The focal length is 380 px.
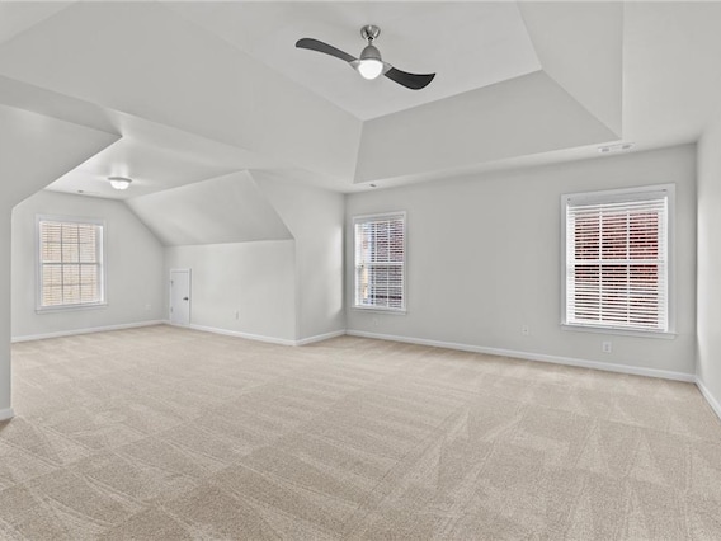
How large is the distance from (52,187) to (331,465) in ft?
22.5

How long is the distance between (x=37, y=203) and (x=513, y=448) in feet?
26.5

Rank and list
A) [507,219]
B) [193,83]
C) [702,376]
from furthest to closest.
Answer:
[507,219] → [702,376] → [193,83]

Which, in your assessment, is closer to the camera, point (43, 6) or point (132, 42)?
point (43, 6)

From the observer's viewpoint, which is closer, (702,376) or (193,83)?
(193,83)

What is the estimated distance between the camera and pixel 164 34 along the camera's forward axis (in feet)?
9.34

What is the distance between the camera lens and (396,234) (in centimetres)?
662

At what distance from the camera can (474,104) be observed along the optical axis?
14.4 feet

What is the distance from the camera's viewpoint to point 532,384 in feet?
14.3

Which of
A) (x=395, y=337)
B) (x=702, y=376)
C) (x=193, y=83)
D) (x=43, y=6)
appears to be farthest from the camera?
(x=395, y=337)

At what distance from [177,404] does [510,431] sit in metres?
2.99

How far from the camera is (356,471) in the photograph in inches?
98.0

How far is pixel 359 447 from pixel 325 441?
28 cm

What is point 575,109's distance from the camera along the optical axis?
4.10 metres

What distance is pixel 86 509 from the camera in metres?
2.02

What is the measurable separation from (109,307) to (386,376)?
613cm

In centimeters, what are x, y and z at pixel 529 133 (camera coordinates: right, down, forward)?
(191, -155, 445)

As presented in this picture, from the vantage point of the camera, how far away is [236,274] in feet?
23.5

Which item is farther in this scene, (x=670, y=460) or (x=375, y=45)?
(x=375, y=45)

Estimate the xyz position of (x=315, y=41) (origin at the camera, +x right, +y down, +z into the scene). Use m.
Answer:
(-0.32, -1.61, 2.69)

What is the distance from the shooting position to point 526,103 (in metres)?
4.19

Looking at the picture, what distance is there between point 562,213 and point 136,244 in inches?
314

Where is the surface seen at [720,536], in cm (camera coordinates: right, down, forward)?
(176, 131, 197)
